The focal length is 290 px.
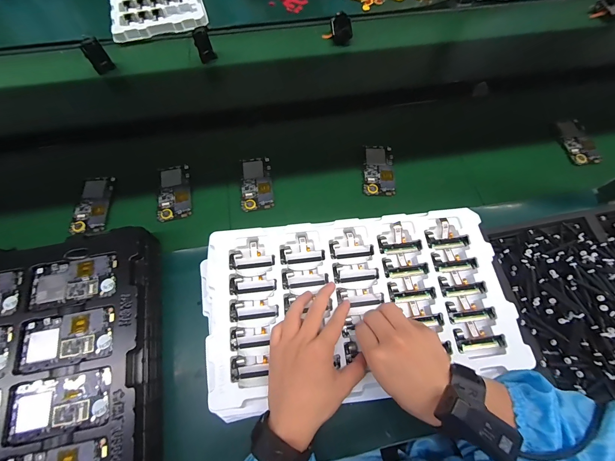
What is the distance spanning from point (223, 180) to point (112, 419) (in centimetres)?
42.0

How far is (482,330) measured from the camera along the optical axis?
41.0 cm

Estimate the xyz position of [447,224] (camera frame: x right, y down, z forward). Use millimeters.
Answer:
(225, -10, 463)

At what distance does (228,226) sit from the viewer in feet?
1.763

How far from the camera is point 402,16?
812 mm

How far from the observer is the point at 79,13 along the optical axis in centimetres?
105.0

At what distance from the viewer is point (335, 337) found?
36.2cm

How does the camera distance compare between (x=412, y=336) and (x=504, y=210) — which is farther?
(x=504, y=210)

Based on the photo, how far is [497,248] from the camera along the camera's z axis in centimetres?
50.2

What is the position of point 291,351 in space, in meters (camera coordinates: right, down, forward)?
(-0.020, 0.149, 0.354)

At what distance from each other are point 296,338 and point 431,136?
1.731ft

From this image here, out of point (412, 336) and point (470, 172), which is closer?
point (412, 336)

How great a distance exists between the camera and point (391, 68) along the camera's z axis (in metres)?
0.842

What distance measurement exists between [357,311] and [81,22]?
1429 mm

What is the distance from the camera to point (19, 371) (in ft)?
1.287

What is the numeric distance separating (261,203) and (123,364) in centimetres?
33.4

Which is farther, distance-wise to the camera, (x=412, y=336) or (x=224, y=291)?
(x=224, y=291)

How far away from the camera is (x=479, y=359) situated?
0.381m

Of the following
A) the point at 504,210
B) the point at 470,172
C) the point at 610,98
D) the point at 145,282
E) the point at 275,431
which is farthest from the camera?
the point at 610,98

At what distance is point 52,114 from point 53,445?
692 millimetres

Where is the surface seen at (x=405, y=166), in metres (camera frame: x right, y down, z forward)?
(0.207, -0.136, 0.608)

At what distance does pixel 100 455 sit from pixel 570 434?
524 millimetres

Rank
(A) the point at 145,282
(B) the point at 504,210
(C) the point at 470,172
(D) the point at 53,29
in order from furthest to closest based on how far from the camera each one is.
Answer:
(D) the point at 53,29, (C) the point at 470,172, (B) the point at 504,210, (A) the point at 145,282
